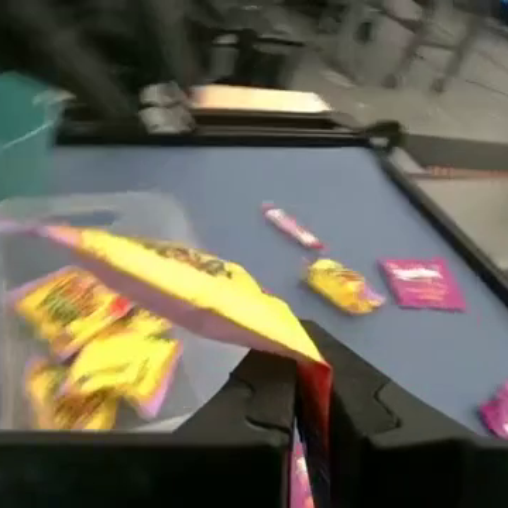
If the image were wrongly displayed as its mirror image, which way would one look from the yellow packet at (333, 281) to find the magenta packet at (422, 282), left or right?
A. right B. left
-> B.
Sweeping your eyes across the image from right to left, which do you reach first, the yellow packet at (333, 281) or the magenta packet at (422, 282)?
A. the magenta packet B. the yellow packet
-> A.
